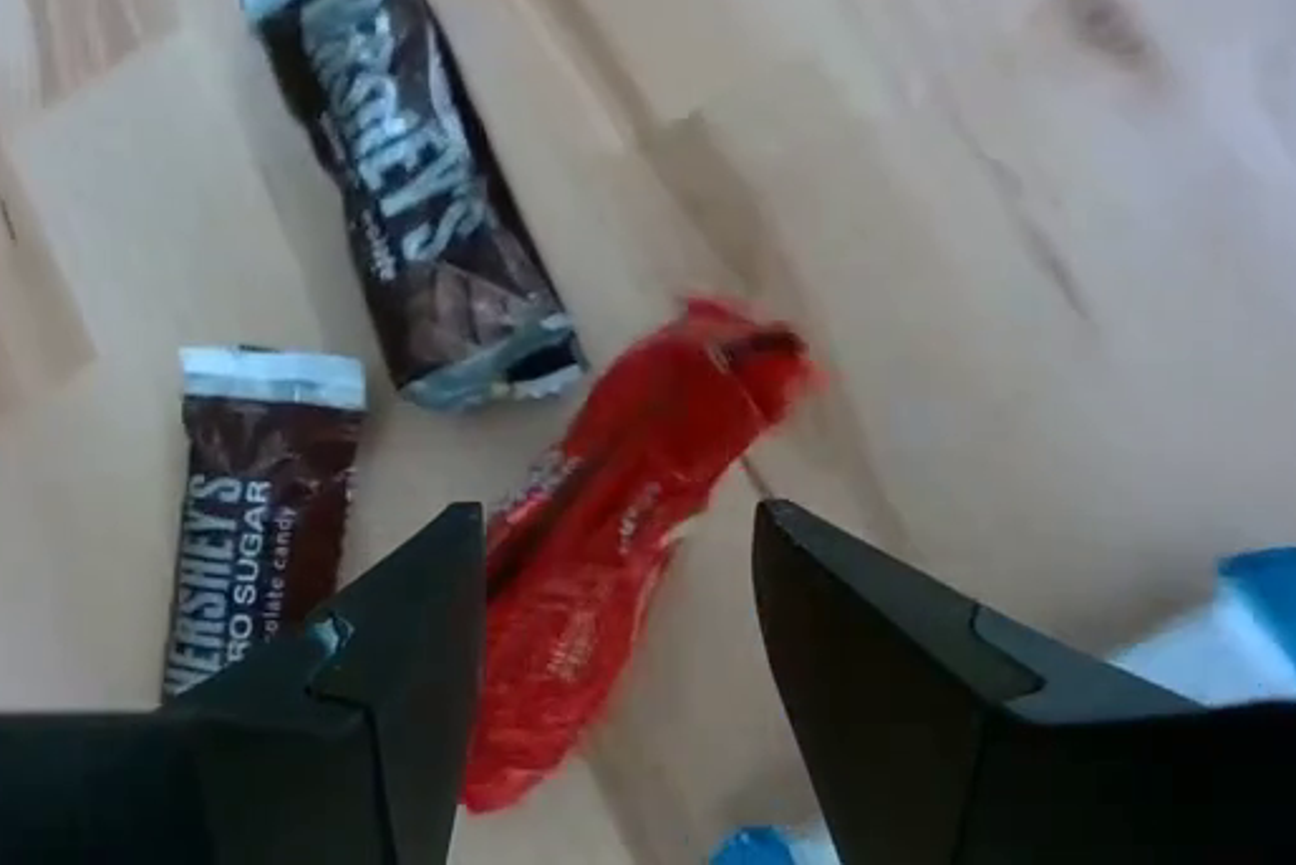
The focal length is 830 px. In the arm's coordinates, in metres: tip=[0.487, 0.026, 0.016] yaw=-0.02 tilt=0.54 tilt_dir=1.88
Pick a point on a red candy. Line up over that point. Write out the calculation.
Red candy: at (619, 551)
Spot straight below the gripper: (647, 547)
Offset right in the picture ≈ -0.003 m
Offset up in the picture ≈ 0.000 m
Picture right, in the arm's axes = (cos(yaw), sin(yaw)) = (cos(-0.02), sin(-0.02)) = (1.000, -0.020)
Picture up, in the arm's axes = (-sin(yaw), cos(yaw)) = (0.020, 1.000)
Move = offset right · picture right + offset up · picture up = -0.003 · (1.000, -0.020) + 0.000 · (0.020, 1.000) = (-0.003, 0.000) m
Target = tip + move = (0.487, 0.026) + (-0.003, 0.000) = (0.484, 0.026) m
Length of the move = √((-0.003)² + 0.000²) = 0.003 m
Lined up already (within 0.02 m)? 0.003 < 0.02, so yes
